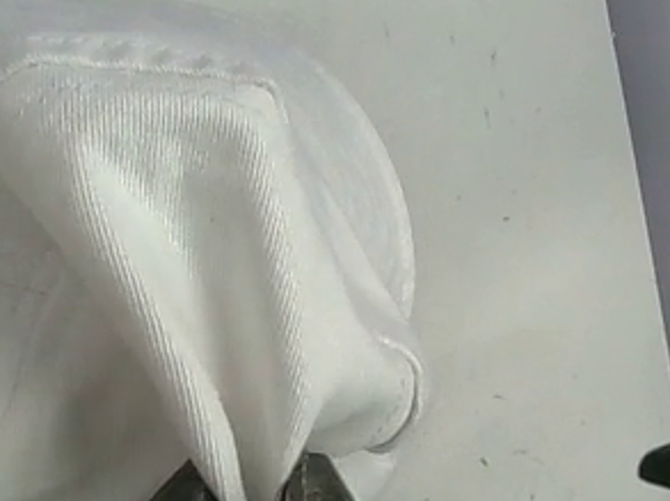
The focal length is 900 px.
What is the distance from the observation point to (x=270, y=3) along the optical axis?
49.9 centimetres

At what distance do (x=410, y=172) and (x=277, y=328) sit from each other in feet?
1.439

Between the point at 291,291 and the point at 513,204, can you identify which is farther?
the point at 513,204

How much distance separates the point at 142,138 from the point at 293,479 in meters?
0.058

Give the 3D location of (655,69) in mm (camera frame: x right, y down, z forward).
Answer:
(268, -149, 789)

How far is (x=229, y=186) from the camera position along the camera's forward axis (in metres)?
0.142

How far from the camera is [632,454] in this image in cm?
73.3

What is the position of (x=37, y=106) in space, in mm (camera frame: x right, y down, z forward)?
(-47, -22, 142)

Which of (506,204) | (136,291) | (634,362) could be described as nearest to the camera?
(136,291)

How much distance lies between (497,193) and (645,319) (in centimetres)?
22.3

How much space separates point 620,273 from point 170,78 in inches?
25.29

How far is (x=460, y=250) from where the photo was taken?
1.951 ft

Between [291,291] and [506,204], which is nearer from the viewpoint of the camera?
[291,291]

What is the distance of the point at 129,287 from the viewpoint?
132 mm

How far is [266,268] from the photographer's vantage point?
13.8cm

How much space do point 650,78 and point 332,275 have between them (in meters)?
0.713

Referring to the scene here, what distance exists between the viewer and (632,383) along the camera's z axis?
2.428 ft

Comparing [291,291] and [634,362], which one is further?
[634,362]

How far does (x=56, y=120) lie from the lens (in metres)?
0.140

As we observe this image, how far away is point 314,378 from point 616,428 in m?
0.638

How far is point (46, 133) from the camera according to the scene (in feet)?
0.456

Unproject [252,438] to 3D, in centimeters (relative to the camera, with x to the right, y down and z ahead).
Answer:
(-1.2, 2.8, 13.1)

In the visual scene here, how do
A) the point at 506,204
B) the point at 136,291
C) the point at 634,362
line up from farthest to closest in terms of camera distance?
the point at 634,362 → the point at 506,204 → the point at 136,291
